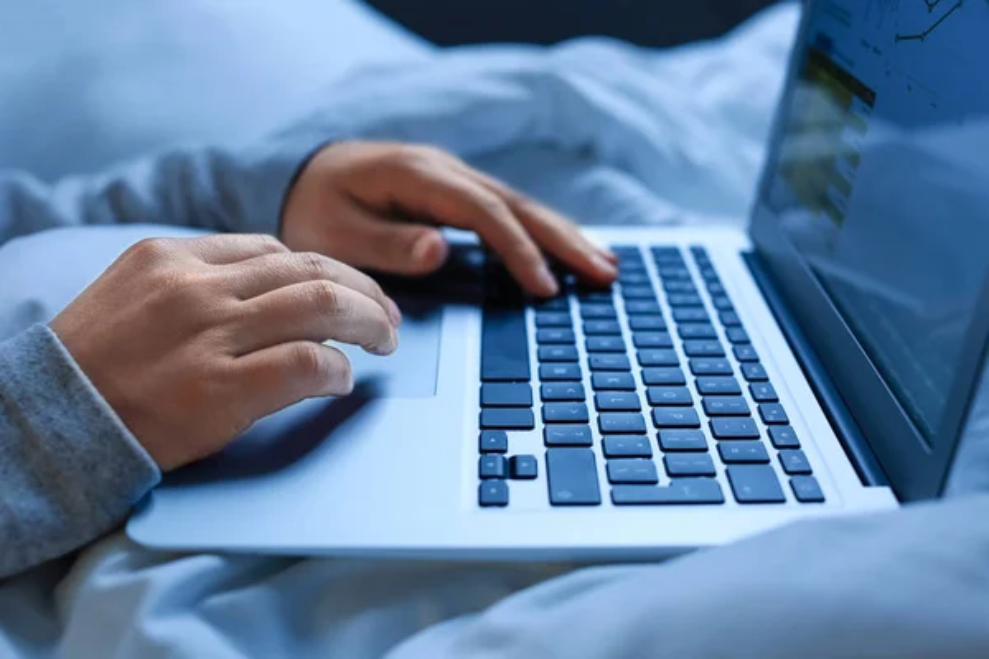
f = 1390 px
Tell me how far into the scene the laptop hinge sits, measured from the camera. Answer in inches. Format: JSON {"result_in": 19.5}
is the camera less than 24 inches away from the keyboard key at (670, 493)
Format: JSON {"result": true}
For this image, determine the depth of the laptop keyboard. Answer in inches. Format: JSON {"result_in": 18.7}
